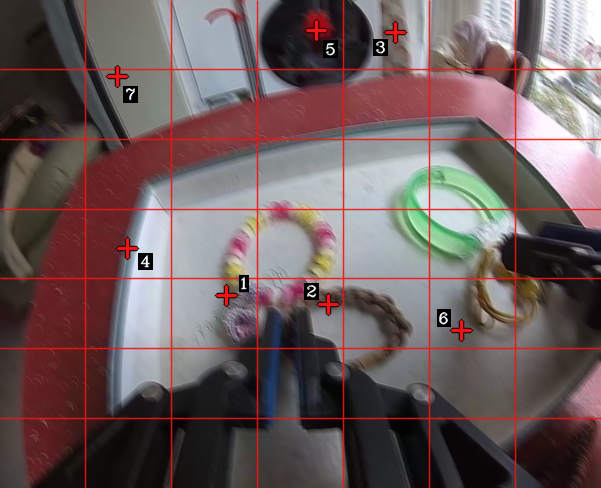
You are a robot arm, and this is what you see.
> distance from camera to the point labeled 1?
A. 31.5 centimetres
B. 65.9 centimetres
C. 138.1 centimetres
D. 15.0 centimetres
D
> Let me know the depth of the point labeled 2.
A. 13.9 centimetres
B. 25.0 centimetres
A
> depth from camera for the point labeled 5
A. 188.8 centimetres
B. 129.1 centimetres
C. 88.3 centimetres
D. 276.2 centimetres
C
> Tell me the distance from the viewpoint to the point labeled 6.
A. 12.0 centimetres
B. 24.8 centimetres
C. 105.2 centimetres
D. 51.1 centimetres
A
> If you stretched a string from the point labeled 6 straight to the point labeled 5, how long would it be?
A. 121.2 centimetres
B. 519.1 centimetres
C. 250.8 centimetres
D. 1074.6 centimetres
A
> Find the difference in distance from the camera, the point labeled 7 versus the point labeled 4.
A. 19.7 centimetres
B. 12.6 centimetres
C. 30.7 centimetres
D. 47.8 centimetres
D
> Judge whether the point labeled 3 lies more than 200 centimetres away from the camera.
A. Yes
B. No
B
